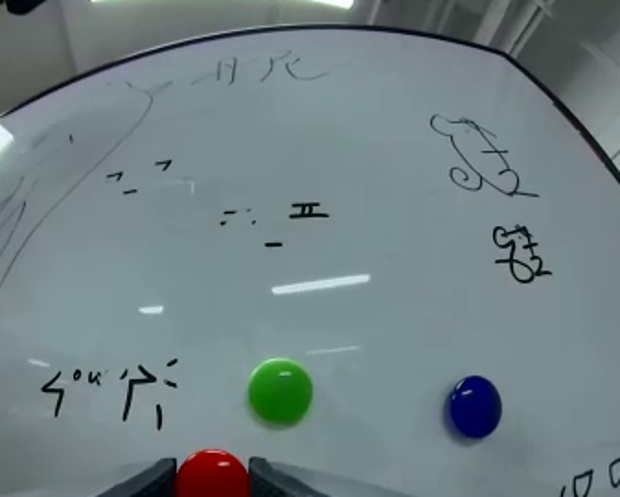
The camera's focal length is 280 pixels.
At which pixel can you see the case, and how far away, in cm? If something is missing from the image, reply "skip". skip
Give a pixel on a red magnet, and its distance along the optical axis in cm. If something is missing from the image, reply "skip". x=212, y=486, 7.8 centimetres
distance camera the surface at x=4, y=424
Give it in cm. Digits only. 7.8
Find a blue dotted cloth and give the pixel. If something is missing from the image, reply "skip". skip
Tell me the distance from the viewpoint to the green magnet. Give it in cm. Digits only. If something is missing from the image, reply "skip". 11.2
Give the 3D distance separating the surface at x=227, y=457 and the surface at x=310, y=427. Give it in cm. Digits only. 4.1
